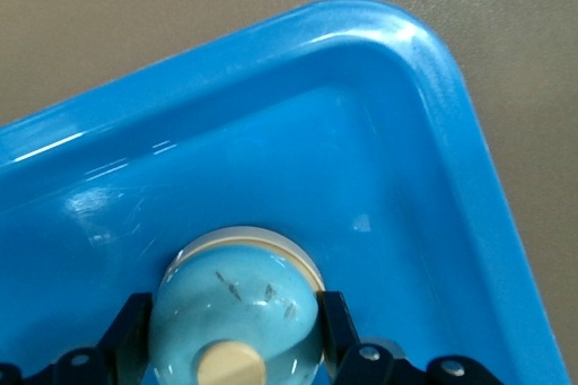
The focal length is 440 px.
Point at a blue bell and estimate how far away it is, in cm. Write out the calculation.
Pixel: (234, 325)
Endpoints: (149, 323), (320, 323)
Span in pixels = 320 - 149 = 171 px
Physical span ≈ 5.3 cm
Distance = focal length × physical span / span in pixels = 440 × 5.3 / 171 = 13.6 cm
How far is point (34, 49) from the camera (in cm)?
16.4
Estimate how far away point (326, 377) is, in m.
0.167
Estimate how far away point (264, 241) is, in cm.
15.0
